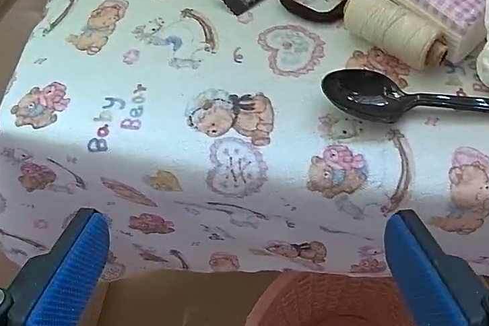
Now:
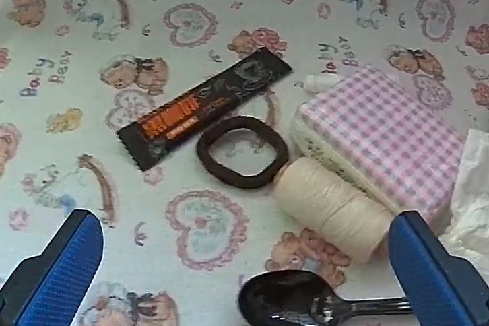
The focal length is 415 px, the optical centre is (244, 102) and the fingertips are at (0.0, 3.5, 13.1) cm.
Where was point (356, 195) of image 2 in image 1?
[407, 12]
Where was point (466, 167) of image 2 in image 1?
out of view
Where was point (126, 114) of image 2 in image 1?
out of view
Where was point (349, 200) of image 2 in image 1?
[402, 15]
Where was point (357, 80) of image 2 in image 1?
out of view
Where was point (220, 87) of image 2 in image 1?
out of view
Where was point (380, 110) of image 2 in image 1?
out of view
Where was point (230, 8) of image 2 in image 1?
out of view
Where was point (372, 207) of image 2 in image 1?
[421, 20]
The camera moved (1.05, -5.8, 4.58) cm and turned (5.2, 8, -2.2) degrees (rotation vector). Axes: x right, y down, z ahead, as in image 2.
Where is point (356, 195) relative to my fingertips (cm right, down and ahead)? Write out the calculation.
Match in image 1: (407, 12)
Lens distortion: too large to triangulate
Estimated depth ≈ 14.9 cm
Right of the camera ≈ 4.2 cm
Down from the camera ≈ 3.5 cm
From the fingertips = (right, down, depth) − fingertips = (4.2, 3.5, 14.9) − (0.0, 3.5, 13.1) = (4.2, 0.0, 1.8) cm
Between the fingers? no
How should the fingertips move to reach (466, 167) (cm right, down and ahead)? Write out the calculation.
Match in image 1: out of view, so can't triangulate
Estimated depth ≈ 14.3 cm
Right of the camera ≈ 8.6 cm
Down from the camera ≈ 2.5 cm
From the fingertips = (right, down, depth) − fingertips = (8.6, 2.5, 14.3) − (0.0, 3.5, 13.1) = (8.6, -1.0, 1.2) cm
Between the fingers? no
